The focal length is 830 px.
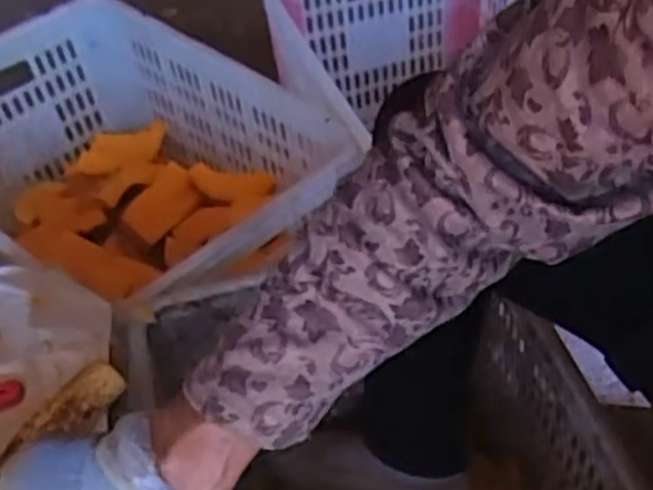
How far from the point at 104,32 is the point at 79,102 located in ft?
0.462

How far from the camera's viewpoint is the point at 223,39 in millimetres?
2115

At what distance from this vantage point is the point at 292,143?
3.731ft

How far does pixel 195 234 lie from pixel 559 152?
0.875m

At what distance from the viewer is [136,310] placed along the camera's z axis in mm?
812

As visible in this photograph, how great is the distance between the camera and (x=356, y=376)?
42.0 cm

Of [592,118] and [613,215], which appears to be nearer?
[592,118]

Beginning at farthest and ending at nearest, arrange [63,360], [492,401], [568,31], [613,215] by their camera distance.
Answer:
[492,401] → [63,360] → [613,215] → [568,31]

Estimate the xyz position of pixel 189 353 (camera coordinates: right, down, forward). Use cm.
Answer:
(-13.9, 11.3, 87.8)

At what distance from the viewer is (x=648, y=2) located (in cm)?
27.2

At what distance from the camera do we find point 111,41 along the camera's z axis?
1.361 m

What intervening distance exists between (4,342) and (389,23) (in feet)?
3.288

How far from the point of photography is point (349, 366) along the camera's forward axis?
0.411 meters

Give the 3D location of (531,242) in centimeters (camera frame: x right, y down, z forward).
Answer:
(10.1, -0.1, 39.6)

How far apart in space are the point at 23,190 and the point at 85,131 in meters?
0.148

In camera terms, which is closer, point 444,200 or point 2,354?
point 444,200

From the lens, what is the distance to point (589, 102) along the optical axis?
31.1 cm

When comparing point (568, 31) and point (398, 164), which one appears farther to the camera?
point (398, 164)

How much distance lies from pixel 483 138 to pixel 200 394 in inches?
7.14

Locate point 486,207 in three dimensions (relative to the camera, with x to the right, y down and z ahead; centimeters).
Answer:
(7.4, -1.7, 37.4)

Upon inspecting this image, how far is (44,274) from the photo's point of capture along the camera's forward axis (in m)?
0.852

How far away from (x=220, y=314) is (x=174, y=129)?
2.065 feet

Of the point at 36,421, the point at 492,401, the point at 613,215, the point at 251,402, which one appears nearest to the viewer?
the point at 613,215
